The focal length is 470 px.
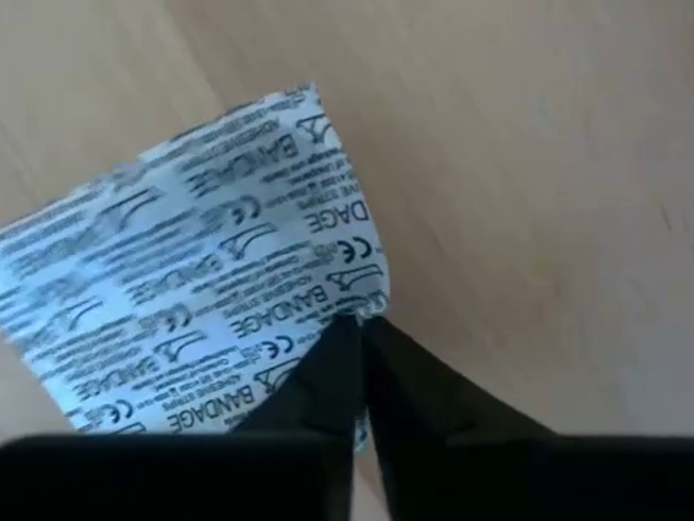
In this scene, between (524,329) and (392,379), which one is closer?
(392,379)

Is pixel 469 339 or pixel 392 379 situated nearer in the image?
pixel 392 379

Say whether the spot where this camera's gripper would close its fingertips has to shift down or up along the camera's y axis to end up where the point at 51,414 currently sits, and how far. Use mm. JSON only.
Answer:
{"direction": "down", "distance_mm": 18}

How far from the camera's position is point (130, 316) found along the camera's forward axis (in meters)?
0.098

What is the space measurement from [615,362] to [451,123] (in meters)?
0.061

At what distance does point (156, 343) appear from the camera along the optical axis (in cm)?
9.9

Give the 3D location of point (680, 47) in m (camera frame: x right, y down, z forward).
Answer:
(0.061, -0.039, 0.090)

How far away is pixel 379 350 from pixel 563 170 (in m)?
0.051

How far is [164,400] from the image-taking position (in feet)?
0.334

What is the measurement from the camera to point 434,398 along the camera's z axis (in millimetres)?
69

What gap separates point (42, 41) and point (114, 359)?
6.7 centimetres

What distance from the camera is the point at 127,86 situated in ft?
0.297

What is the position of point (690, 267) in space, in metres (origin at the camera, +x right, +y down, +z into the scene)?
(0.069, 0.001, 0.098)

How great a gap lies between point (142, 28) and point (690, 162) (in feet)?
0.359

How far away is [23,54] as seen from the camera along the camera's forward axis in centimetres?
8.9

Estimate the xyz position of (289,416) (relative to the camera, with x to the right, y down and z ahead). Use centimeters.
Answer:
(-0.8, 2.1, 6.2)

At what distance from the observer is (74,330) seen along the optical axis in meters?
0.098

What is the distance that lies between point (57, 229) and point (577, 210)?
0.105 meters

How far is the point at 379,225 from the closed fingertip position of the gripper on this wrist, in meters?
0.029

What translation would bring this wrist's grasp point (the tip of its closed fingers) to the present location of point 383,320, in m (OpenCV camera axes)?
(0.004, -0.006, -0.009)

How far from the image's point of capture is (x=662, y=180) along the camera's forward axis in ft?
0.311

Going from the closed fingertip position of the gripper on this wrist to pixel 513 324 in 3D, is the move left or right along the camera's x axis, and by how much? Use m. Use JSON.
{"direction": "right", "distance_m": 0.031}

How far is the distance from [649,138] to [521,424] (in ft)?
0.213

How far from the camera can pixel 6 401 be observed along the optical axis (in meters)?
0.105
